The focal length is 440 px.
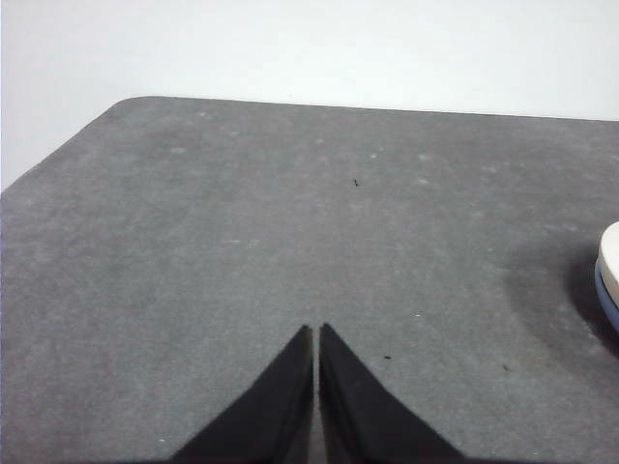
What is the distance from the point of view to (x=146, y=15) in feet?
2.063

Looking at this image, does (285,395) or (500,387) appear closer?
(285,395)

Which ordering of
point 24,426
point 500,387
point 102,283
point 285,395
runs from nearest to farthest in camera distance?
point 285,395 < point 24,426 < point 500,387 < point 102,283

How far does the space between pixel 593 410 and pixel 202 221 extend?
316mm

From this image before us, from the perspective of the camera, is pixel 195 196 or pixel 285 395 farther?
pixel 195 196

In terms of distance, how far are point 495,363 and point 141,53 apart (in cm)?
63.4

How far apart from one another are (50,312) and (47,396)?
7.1cm

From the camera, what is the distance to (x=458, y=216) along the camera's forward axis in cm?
42.8

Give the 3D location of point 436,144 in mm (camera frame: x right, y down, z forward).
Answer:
(161, -118, 590)

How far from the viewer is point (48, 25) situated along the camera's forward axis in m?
0.631

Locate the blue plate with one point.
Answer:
(606,303)

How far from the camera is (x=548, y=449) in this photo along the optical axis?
22.7 centimetres

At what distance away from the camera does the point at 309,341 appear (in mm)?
108

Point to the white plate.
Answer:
(609,253)

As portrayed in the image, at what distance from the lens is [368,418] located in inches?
3.00

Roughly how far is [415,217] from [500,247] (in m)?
0.080

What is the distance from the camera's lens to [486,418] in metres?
0.241

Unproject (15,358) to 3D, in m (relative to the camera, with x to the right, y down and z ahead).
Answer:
(-0.176, 0.074, 0.257)

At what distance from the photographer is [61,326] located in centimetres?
28.1
